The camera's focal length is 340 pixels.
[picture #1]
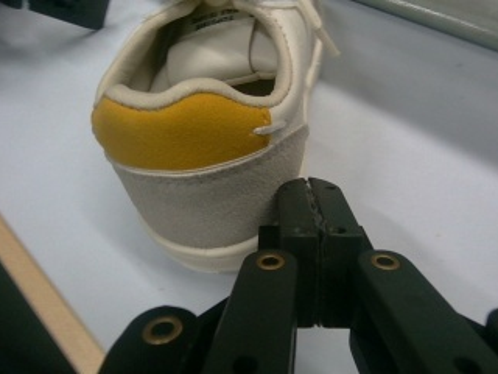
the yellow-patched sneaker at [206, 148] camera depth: 3.1 in
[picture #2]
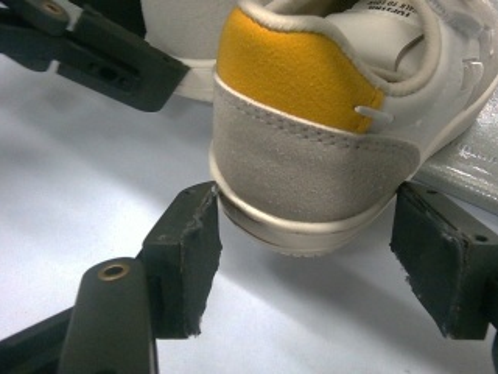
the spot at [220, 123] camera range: 3.2 in
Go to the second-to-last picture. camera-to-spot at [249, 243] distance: 3.9 in
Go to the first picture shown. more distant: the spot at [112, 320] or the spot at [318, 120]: the spot at [318, 120]
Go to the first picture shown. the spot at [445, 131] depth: 5.5 in
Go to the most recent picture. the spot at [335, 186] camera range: 3.0 in
